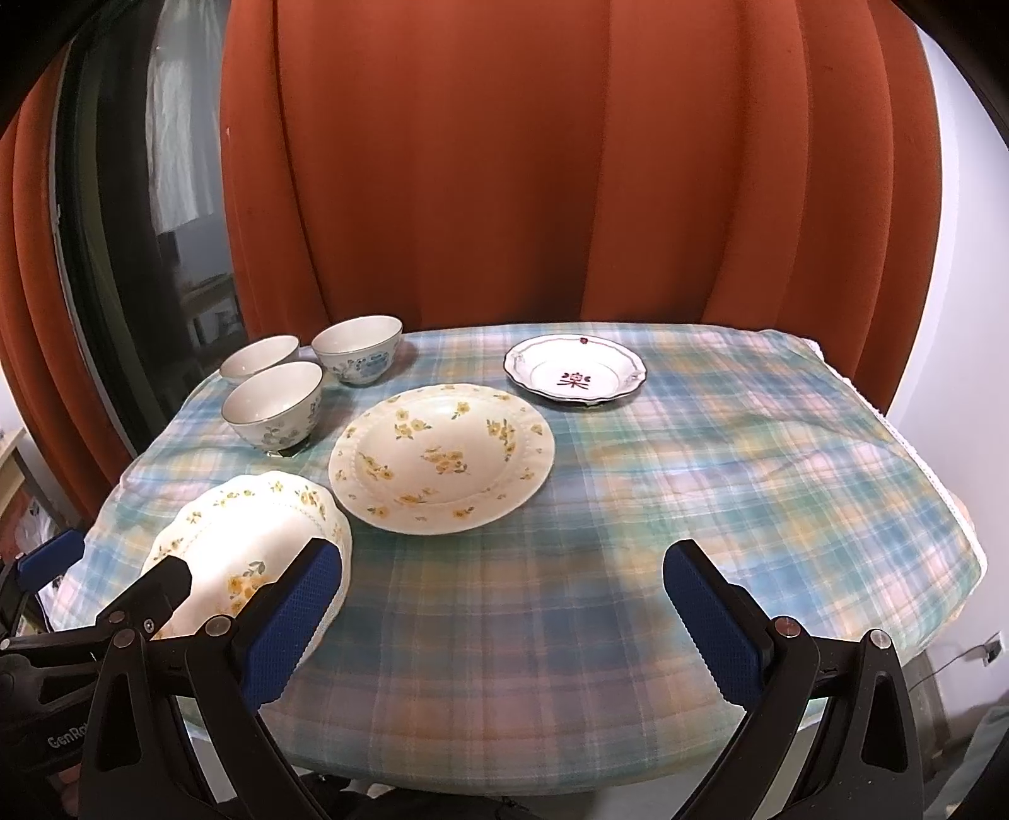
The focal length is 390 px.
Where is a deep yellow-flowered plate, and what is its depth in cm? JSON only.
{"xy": [442, 458], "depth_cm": 36.9}
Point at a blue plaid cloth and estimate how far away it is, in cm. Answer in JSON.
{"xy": [726, 474], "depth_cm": 34.3}
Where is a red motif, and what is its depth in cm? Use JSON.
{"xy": [574, 377], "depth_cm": 48.4}
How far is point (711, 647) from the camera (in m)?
0.072
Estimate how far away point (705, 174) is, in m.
0.444
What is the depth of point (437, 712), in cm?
19.0
